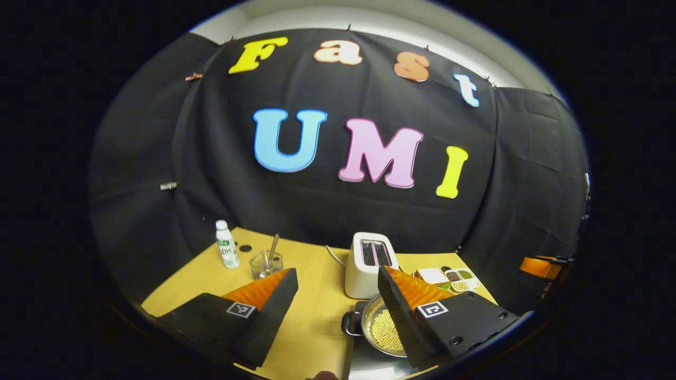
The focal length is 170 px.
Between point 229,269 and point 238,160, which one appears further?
point 238,160

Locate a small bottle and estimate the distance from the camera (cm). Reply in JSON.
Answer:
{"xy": [226, 252], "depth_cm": 43.2}

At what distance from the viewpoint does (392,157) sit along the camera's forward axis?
2.341 feet

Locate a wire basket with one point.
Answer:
(265,264)

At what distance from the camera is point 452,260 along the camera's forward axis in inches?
24.24

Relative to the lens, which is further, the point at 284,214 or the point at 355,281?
the point at 284,214

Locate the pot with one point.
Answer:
(383,332)

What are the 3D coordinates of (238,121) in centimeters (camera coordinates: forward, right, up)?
(63.5, -47.1, 38.8)

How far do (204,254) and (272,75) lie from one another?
954 millimetres

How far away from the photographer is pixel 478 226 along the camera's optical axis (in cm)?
76.7

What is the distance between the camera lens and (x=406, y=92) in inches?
24.81

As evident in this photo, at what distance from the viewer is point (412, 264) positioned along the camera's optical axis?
615 mm

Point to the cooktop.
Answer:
[369, 362]

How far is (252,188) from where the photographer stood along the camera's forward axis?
0.723 m

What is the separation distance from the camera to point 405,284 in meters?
0.102

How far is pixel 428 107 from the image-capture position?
2.116 ft

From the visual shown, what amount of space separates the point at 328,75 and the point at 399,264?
100.4 cm

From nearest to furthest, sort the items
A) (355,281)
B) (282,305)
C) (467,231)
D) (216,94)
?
(282,305), (355,281), (216,94), (467,231)

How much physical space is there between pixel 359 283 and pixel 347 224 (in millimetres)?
417

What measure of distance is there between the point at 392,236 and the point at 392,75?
932mm

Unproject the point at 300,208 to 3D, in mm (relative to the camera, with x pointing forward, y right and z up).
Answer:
(777, -173, -78)
